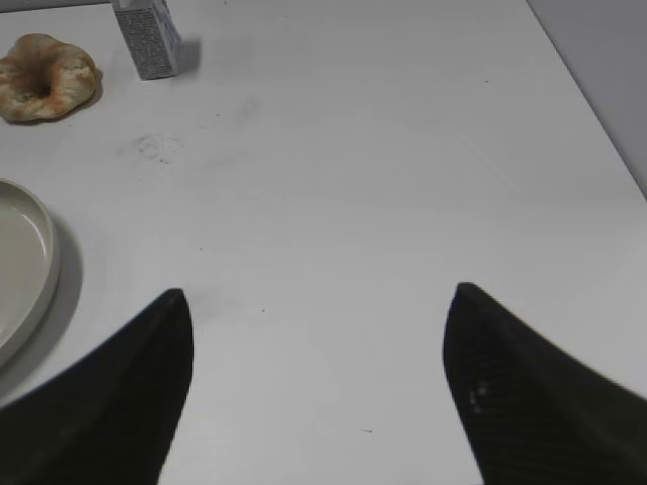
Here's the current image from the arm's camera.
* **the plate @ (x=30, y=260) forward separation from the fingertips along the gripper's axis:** 261 mm.
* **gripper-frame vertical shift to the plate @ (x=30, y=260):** 120 mm down.
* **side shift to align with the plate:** 229 mm to the left.
